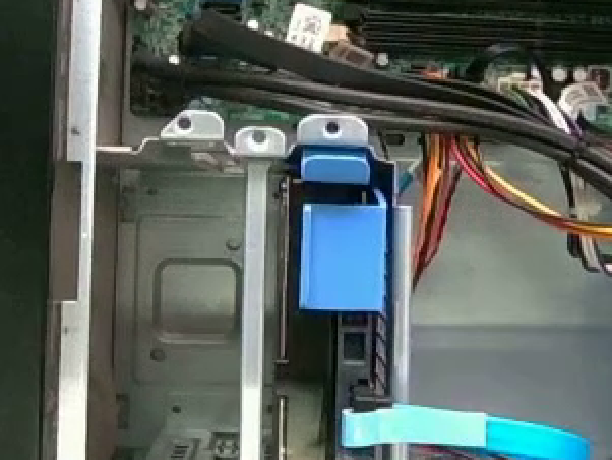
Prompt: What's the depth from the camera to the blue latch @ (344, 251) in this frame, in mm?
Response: 203 millimeters.

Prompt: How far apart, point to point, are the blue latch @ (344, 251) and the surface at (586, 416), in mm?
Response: 221 millimeters.

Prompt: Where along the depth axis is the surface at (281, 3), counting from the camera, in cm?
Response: 33.9 centimeters.

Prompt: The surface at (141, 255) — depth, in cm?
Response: 35.8 centimeters.

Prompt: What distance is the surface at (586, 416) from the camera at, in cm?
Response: 37.0 centimeters.

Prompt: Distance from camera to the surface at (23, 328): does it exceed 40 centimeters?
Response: Nope.

